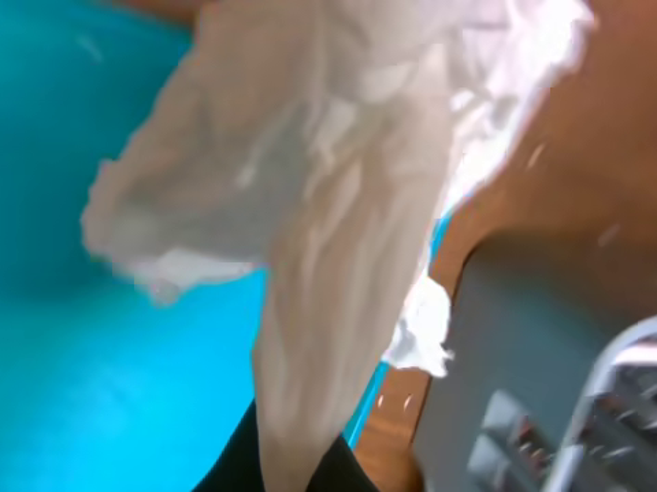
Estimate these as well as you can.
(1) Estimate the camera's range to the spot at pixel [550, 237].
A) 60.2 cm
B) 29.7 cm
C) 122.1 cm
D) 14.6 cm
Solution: B
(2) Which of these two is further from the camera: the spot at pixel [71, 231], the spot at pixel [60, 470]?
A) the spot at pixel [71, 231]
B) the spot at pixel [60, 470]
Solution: B
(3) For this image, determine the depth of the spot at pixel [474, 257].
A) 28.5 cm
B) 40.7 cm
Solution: A
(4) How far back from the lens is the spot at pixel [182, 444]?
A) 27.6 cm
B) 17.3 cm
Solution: A
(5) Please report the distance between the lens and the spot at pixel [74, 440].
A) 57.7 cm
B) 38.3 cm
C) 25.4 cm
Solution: C
